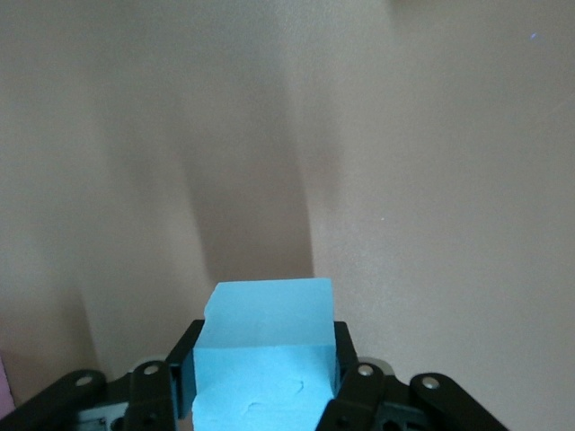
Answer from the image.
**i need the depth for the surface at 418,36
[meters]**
0.201m

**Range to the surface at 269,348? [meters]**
0.129m

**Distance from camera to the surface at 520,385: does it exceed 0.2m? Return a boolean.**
true

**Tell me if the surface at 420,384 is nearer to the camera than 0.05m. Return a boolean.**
false

